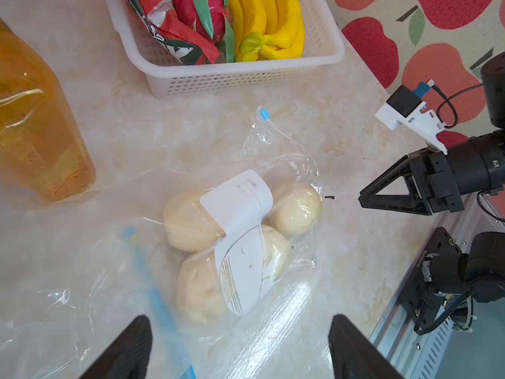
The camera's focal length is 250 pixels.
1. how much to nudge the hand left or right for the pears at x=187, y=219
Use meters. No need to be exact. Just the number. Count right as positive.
-0.07
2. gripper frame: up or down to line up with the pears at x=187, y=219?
down
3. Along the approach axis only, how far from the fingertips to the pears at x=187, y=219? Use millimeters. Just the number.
185
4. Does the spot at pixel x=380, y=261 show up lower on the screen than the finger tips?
no
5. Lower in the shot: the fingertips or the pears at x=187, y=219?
the fingertips
